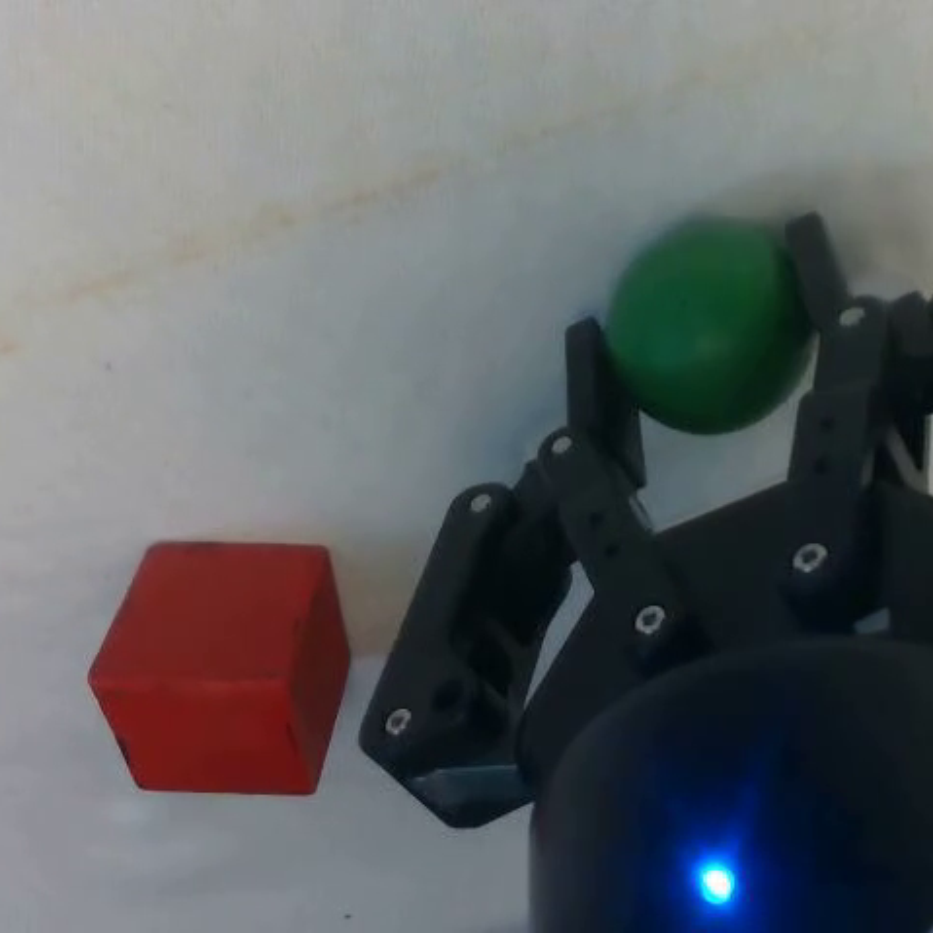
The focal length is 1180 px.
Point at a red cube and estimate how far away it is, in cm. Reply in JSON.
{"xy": [223, 665], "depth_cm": 29.6}
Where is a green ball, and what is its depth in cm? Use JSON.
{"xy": [733, 285], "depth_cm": 22.7}
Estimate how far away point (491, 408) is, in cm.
29.2
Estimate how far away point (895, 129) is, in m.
0.24
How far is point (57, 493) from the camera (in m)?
0.32
